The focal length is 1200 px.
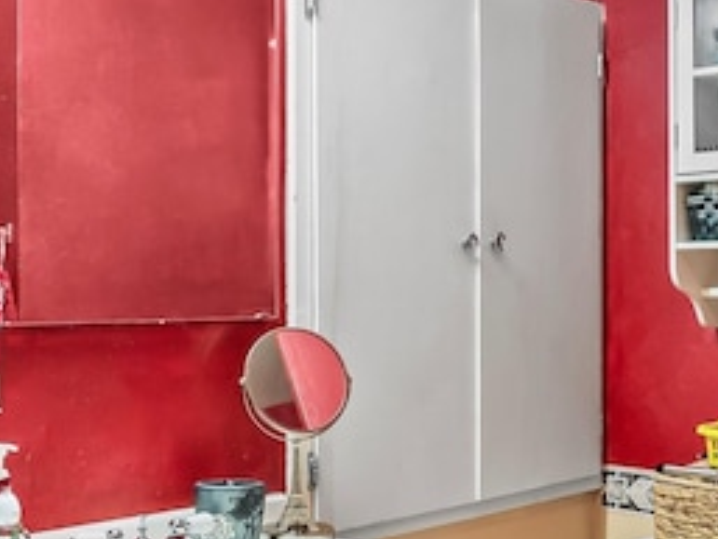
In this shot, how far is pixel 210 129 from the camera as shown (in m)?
1.97

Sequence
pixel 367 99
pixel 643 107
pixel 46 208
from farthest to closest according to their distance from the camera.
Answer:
pixel 643 107
pixel 367 99
pixel 46 208

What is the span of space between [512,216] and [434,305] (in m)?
0.29

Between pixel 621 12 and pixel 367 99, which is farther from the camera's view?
pixel 621 12

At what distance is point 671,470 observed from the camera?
89.5 inches

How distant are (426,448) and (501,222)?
1.61 ft

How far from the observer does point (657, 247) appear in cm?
257

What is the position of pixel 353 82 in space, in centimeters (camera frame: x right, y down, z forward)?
(-1, -33, 217)

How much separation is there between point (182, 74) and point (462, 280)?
27.9 inches

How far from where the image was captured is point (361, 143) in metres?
2.18

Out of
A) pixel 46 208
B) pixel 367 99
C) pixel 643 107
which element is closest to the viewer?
pixel 46 208

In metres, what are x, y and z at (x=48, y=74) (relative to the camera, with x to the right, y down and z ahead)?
(-0.44, -0.28, 1.78)

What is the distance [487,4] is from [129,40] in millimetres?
813

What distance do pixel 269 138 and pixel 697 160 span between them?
86 centimetres

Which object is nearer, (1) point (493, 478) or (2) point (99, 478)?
(2) point (99, 478)

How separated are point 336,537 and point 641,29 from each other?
1.30 m

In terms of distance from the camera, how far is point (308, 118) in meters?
2.10

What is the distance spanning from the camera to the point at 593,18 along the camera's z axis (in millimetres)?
2641

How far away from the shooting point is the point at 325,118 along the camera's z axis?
2.12 metres

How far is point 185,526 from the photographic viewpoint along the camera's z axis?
1823 millimetres

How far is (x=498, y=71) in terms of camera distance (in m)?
2.42

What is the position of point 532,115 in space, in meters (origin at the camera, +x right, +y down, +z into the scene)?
(0.36, -0.32, 2.49)

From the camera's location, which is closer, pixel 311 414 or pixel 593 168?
pixel 311 414
